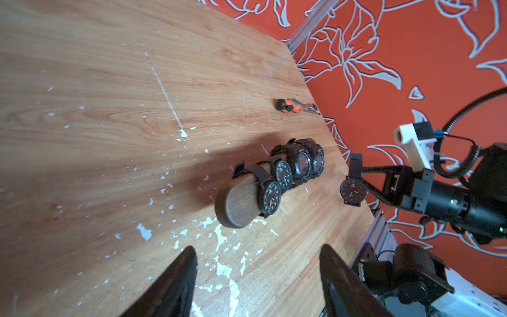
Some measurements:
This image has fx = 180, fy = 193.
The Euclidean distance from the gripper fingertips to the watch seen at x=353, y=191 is 28.7 cm.
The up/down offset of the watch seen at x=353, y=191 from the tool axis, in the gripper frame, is 11.5 cm down.
